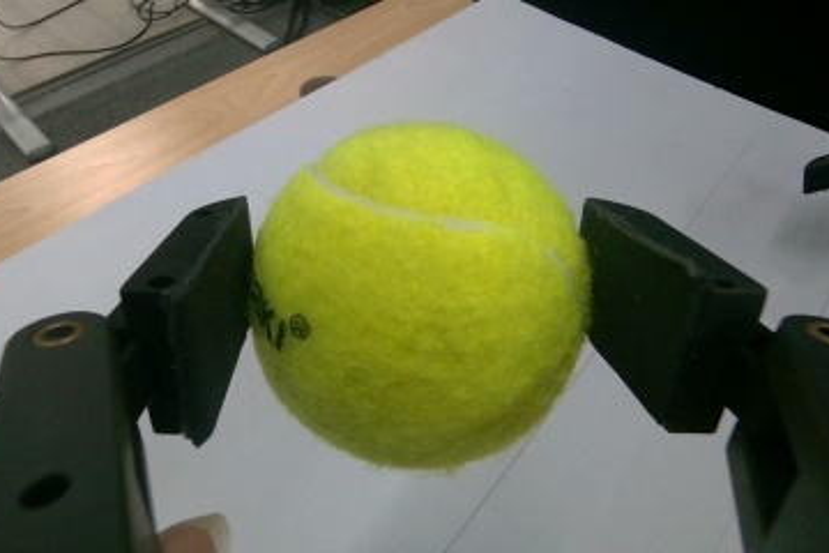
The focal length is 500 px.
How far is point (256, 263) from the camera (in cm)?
8.2
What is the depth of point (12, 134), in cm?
133.4
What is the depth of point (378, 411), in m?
0.07
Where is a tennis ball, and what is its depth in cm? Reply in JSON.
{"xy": [417, 296], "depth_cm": 6.6}
